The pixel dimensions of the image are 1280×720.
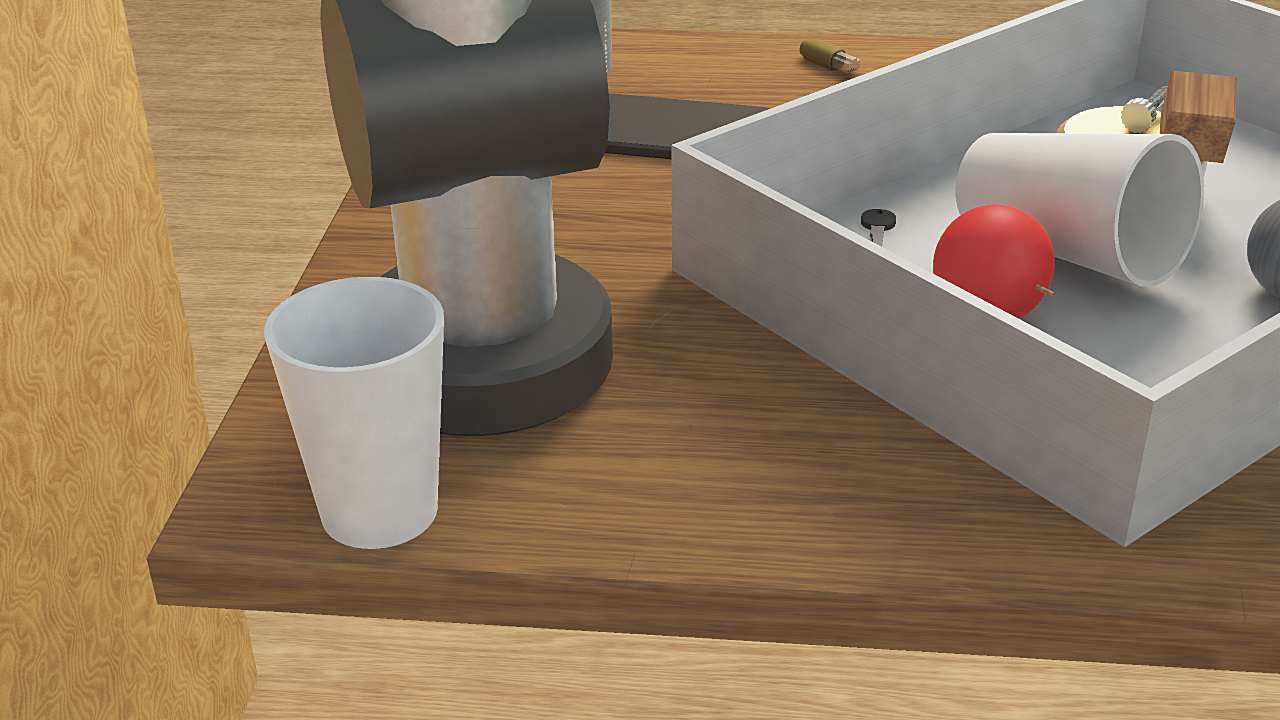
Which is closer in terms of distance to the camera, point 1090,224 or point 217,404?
point 1090,224

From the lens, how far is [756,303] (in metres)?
0.817

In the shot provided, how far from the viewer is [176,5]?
10.273 feet

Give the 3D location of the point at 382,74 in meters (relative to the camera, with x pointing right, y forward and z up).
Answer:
(-0.105, 0.651, 0.117)

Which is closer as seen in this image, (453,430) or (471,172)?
(471,172)

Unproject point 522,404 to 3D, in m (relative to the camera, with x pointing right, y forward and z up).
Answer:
(-0.054, 0.734, -0.020)

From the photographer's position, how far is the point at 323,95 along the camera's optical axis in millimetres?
2764

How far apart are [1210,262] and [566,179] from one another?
37.0 cm

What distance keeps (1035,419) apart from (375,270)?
37.3 centimetres

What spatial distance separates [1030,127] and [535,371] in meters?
0.430

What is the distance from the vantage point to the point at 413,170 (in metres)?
0.673

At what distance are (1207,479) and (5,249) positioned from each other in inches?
29.75

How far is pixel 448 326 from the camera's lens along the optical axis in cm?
73.9

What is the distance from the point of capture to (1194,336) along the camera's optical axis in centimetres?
80.0

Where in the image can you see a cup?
[366,408]

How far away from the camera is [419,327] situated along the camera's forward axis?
67.0 cm

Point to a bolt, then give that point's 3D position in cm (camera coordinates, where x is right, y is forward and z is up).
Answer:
(1142, 112), at (28.6, 90.6, 14.1)

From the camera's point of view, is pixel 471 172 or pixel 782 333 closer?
pixel 471 172

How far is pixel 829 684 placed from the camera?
1.572 meters
